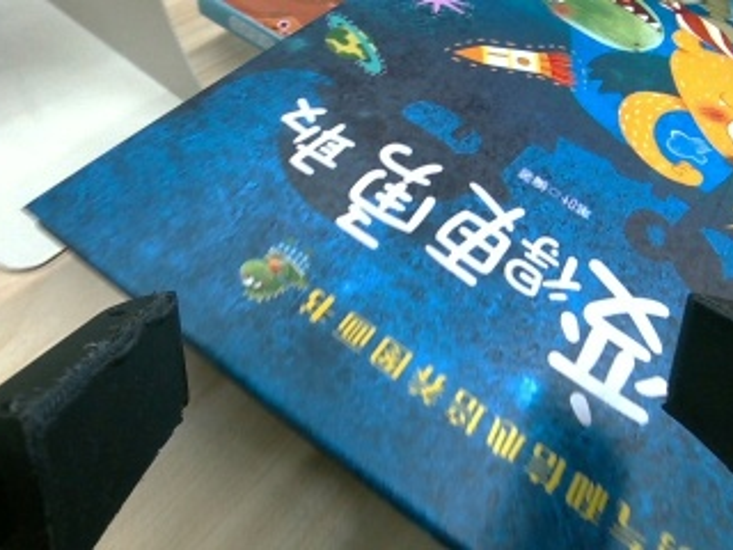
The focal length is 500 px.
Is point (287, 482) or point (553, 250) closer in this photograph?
point (553, 250)

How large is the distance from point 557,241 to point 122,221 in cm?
9.6

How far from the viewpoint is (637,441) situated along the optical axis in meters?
0.089

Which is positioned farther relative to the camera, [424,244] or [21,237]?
[21,237]

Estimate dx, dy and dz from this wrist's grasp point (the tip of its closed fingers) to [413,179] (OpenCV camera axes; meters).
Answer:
(-0.002, -0.031, 0.009)

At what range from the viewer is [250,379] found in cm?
8.8

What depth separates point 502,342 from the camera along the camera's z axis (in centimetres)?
9.7

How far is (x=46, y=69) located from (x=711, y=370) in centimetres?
22.6

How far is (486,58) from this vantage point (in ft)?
0.540

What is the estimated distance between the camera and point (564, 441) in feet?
0.288

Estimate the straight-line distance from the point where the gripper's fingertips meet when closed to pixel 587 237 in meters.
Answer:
0.043

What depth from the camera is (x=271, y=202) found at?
110mm

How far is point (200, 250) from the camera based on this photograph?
101 millimetres

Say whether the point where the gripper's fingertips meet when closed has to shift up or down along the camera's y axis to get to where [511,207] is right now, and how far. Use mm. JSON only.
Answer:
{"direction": "up", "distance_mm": 24}

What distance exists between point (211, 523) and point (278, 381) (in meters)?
0.062

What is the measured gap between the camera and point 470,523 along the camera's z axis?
0.259ft

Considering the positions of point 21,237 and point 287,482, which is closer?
point 287,482

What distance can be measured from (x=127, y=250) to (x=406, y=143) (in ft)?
0.237

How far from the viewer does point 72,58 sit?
0.634 ft

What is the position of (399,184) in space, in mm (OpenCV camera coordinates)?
(8, -22, 120)

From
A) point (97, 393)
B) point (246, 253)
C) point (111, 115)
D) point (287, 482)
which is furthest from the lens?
point (111, 115)

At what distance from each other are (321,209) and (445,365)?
44 mm

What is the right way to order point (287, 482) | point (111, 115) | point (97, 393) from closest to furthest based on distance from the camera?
point (97, 393) < point (287, 482) < point (111, 115)

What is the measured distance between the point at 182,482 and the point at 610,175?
14.2 centimetres

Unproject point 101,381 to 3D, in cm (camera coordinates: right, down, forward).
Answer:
(-3.3, 1.3, 6.2)

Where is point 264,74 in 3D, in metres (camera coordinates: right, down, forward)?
(-0.029, -0.057, 0.142)

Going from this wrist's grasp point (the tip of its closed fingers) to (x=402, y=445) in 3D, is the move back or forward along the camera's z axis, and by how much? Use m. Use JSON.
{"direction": "back", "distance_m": 0.028}
